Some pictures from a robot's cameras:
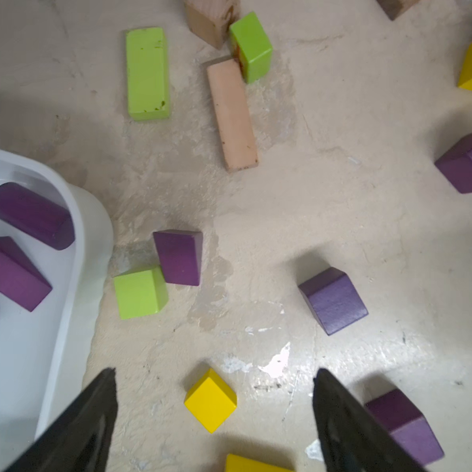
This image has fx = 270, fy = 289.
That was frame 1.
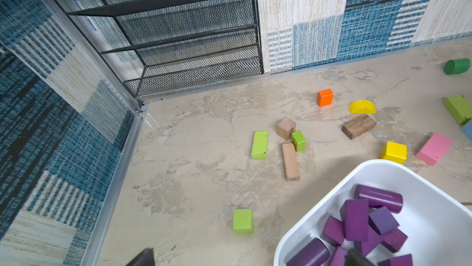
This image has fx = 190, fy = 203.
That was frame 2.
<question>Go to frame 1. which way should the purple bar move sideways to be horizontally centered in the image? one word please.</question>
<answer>right</answer>
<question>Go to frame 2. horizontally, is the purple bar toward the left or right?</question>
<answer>right</answer>
